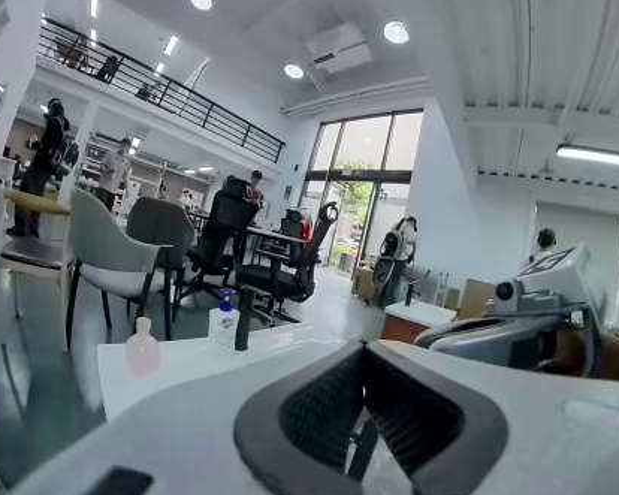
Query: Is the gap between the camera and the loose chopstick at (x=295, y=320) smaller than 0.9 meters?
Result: The camera can't see the loose chopstick from here.
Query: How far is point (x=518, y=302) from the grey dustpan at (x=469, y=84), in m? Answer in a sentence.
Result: The camera can't see the grey dustpan from here.
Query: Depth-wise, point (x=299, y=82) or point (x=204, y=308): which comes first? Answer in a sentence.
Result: I'd say point (x=204, y=308).
